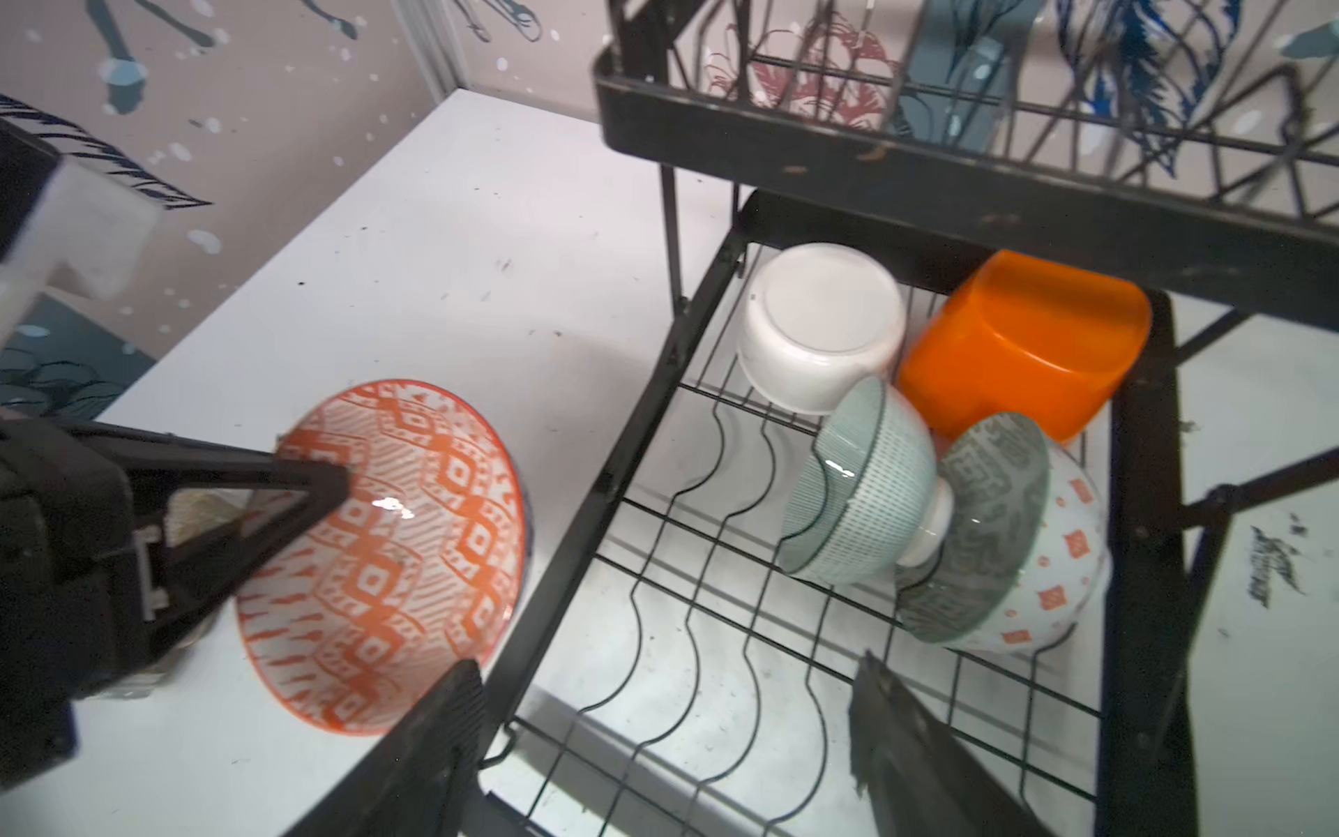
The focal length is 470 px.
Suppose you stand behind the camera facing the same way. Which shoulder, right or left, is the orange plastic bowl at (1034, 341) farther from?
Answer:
left
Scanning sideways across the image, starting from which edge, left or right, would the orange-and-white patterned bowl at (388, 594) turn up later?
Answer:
right
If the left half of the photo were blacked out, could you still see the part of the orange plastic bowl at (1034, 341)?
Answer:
yes
